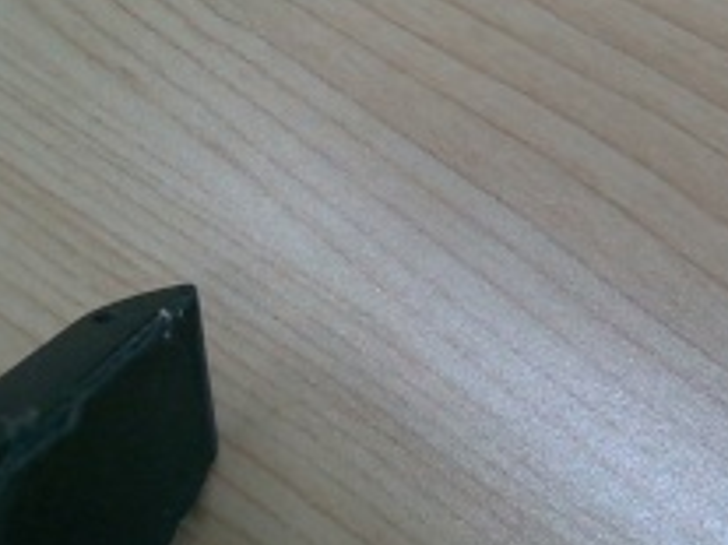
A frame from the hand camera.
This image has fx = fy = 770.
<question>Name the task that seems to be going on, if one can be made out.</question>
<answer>None clear; no object is being handled.</answer>
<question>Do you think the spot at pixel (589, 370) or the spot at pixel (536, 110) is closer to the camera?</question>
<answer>spot at pixel (589, 370)</answer>
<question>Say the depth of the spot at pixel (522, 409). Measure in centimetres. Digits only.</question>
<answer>9.7</answer>
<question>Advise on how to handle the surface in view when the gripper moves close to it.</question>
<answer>Keep the gripper tip slightly clear of the surface so it doesn't scrape or scratch it.</answer>
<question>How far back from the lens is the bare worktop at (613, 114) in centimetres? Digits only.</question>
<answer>11.5</answer>
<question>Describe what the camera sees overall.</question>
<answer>The view is filled by a pale surface with diagonal wood grain and a bright patch of reflected light toward the lower right. A dark, angular piece with a pointed tip, probably a gripper finger, pokes in at the lower left. No other objects are in view.</answer>
